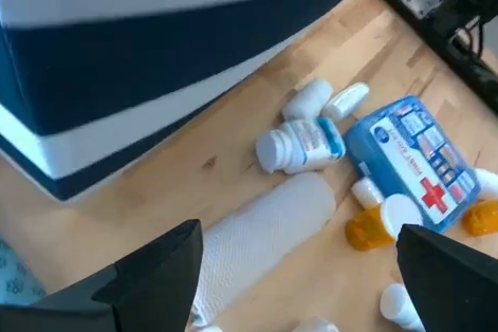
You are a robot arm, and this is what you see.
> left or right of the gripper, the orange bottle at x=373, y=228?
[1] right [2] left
1
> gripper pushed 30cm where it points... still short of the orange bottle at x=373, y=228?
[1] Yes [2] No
2
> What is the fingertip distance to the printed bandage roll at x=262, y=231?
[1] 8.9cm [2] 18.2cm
2
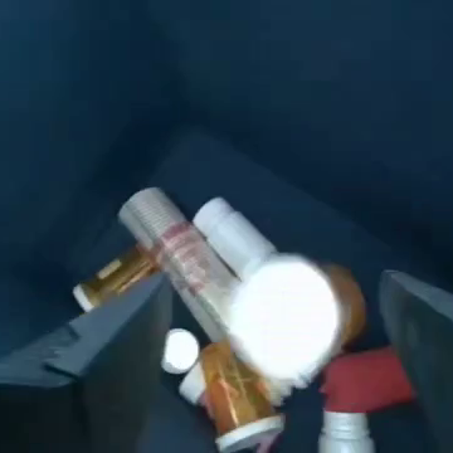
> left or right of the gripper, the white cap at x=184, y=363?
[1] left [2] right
1
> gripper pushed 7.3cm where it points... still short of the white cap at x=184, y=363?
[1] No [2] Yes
2
